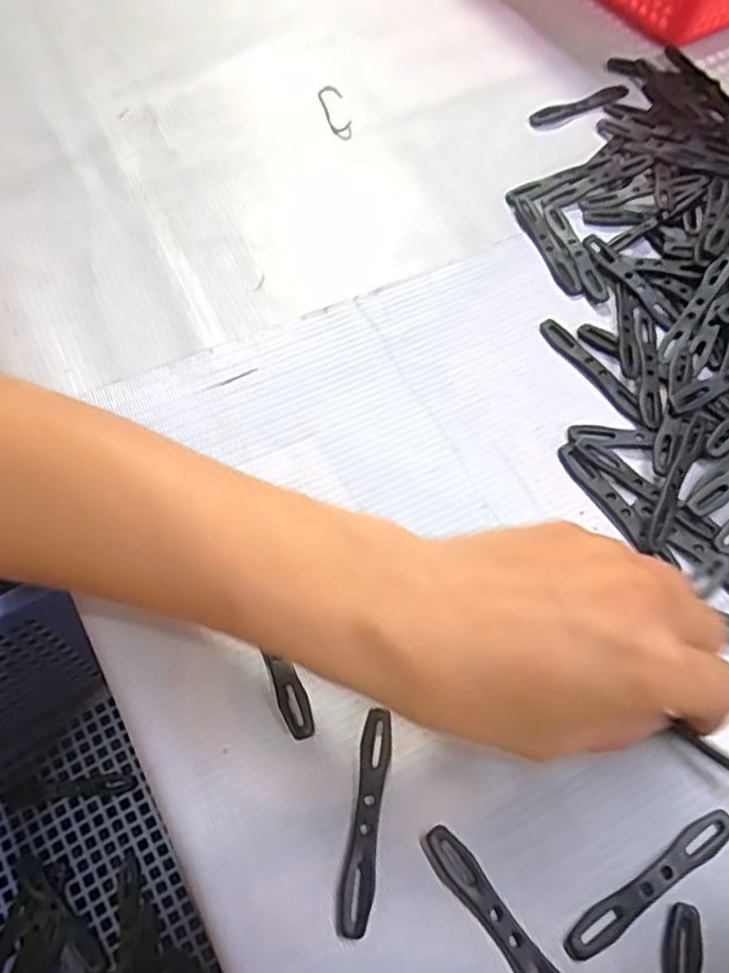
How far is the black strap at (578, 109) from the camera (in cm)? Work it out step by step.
Edge pixels: (529, 124), (628, 90)
Actual size ≈ 6.2 cm
Apparent size = √((628 - 529)² + (124 - 90)²) = 105 px
Focal length ≈ 700 px
Depth = focal length × actual size / apparent size = 700 × 6.2 / 105 = 41.3 cm
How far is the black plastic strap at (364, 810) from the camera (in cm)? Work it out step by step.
Edge pixels: (382, 709), (349, 940)
Actual size ≈ 7.8 cm
Apparent size = √((382 - 349)² + (940 - 709)²) = 233 px
Depth = focal length × actual size / apparent size = 700 × 7.8 / 233 = 23.4 cm
